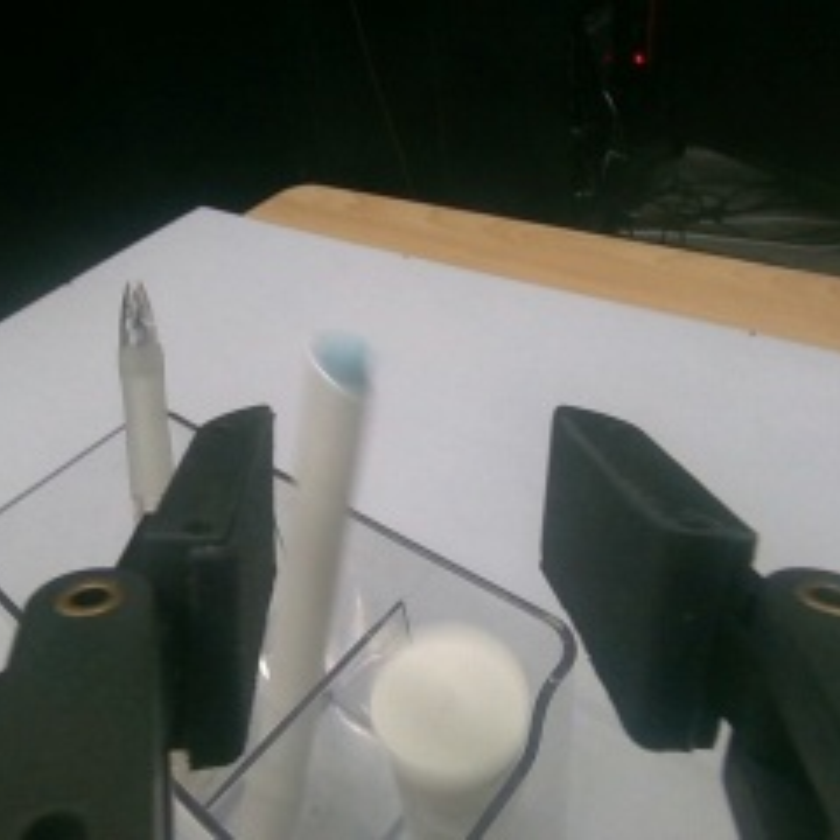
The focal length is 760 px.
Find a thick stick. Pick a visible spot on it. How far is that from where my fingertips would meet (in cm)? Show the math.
Where the fingertips would meet: pixel (388, 478), depth: about 11.2 cm
Thick stick: pixel (446, 698), depth: about 13.9 cm
Forward = object depth - fingertip depth = 13.9 - 11.2 = 2.7 cm
Right of the fingertips: about 1.3 cm
Down from the fingertips: about 4.3 cm
Distance = sqrt(forward^2 + right^2 + down^2) = sqrt(2.7^2 + 1.3^2 + 4.3^2) = 5.2 cm
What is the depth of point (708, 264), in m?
0.431
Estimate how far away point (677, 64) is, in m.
1.734
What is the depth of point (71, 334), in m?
0.464
